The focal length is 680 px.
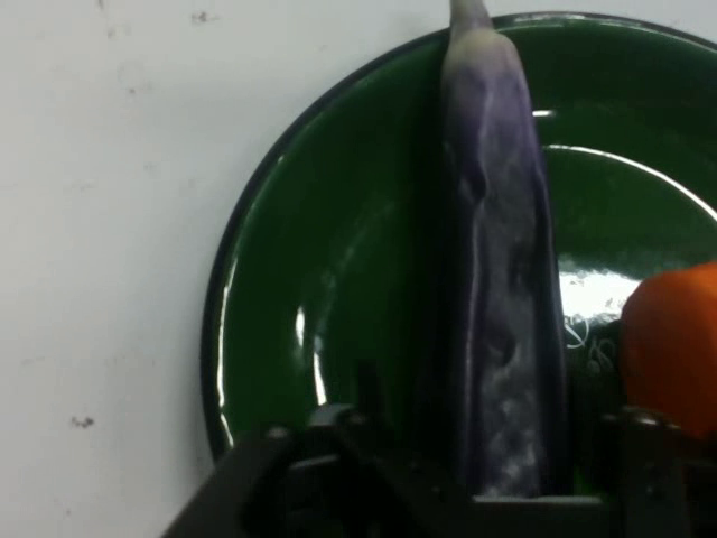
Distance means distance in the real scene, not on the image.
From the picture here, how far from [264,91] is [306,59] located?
0.069 ft

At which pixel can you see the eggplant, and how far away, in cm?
[499,280], 19.4 cm

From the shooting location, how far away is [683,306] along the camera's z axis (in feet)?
0.640

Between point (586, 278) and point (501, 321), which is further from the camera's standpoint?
point (586, 278)

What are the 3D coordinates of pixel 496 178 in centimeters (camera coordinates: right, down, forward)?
(4.1, -2.7, 20.1)

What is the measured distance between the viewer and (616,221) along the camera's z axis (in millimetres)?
247

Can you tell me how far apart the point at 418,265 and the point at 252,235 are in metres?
0.059

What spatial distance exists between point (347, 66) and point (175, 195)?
0.274 ft

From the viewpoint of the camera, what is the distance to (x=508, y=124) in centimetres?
20.6

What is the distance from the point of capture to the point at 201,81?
26.4 centimetres

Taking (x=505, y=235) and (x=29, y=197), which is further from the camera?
(x=29, y=197)

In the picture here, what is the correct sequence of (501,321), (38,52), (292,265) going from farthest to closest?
(38,52) → (292,265) → (501,321)

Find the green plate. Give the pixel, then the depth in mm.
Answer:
(325,291), 234 mm

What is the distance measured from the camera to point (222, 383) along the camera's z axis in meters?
0.201

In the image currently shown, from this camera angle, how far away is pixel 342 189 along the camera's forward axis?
0.235 meters

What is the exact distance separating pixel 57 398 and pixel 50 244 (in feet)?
0.182

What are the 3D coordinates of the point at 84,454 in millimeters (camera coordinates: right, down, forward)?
(-89, 60, 221)

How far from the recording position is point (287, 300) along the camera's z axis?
0.225 meters

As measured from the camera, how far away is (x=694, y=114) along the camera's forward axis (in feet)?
0.808
